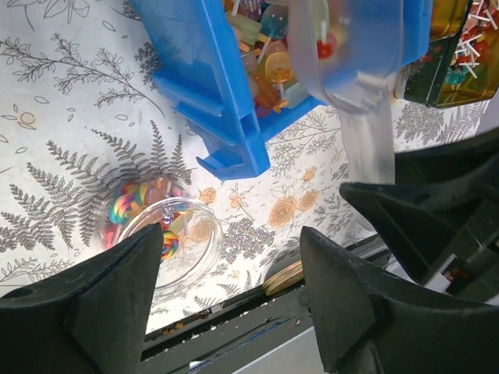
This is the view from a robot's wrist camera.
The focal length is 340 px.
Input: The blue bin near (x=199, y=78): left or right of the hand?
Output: Looks like left.
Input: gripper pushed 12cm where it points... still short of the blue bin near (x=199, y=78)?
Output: nope
